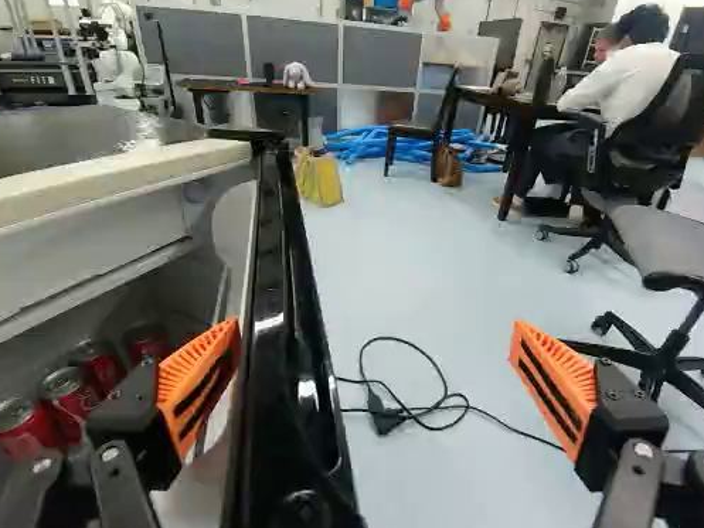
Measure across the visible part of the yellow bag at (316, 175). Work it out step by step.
Real size ≈ 34.3 cm
Endpoints: (313, 153), (322, 204)
Size in pixels = √((322 - 313)² + (204 - 153)²) = 52 px
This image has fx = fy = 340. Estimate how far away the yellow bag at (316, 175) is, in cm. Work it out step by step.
Distance = focal length · real size / size in pixels = 340 · 34.3 / 52 = 224.3 cm
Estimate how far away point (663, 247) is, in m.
0.88
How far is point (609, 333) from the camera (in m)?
1.41
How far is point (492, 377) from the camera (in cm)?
117.1
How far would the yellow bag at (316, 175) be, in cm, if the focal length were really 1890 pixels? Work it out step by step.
Distance = focal length · real size / size in pixels = 1890 · 34.3 / 52 = 1246.7 cm
